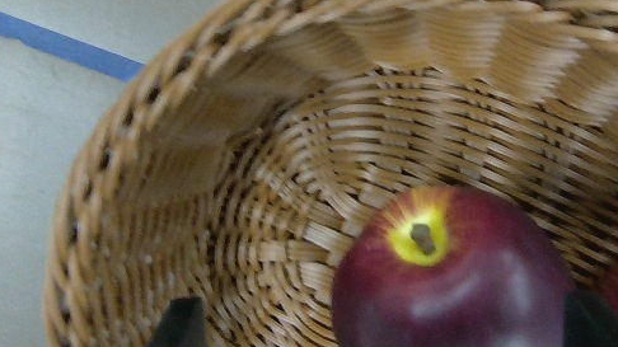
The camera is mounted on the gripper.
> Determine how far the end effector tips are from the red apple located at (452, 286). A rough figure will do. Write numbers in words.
three centimetres
